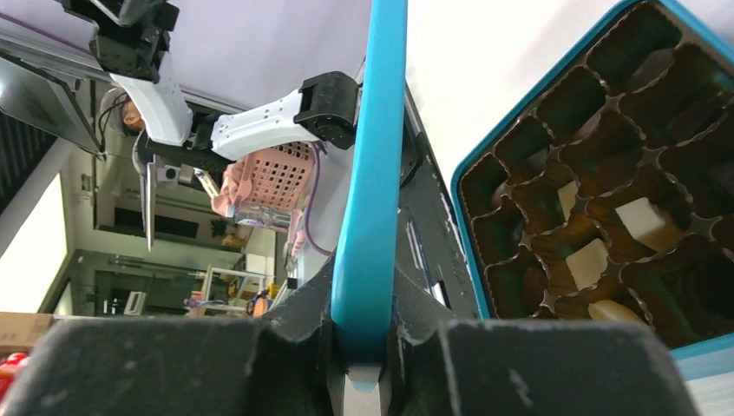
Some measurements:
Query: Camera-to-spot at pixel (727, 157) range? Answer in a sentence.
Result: The camera sees the spot at pixel (727, 157) at a depth of 18.4 cm.
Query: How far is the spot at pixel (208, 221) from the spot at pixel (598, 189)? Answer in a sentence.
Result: Measured in 3D, the distance from the spot at pixel (208, 221) to the spot at pixel (598, 189) is 502.2 cm.
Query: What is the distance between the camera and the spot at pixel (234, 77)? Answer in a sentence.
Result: Seen from the camera, the spot at pixel (234, 77) lies at a depth of 82.1 cm.
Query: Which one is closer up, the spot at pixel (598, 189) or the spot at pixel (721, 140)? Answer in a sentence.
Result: For the spot at pixel (598, 189) versus the spot at pixel (721, 140), closer to the camera is the spot at pixel (721, 140).
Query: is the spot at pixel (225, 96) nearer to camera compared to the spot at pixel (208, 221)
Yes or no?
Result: Yes
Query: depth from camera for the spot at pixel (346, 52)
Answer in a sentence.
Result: Looking through the camera, the spot at pixel (346, 52) is about 81.0 cm away.
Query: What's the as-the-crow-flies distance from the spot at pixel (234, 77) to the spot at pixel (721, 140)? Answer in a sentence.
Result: In the real scene, the spot at pixel (234, 77) and the spot at pixel (721, 140) are separated by 82.9 cm, point to point.
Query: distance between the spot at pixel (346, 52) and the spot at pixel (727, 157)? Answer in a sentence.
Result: Taking depth into account, the spot at pixel (346, 52) and the spot at pixel (727, 157) are 73.3 cm apart.
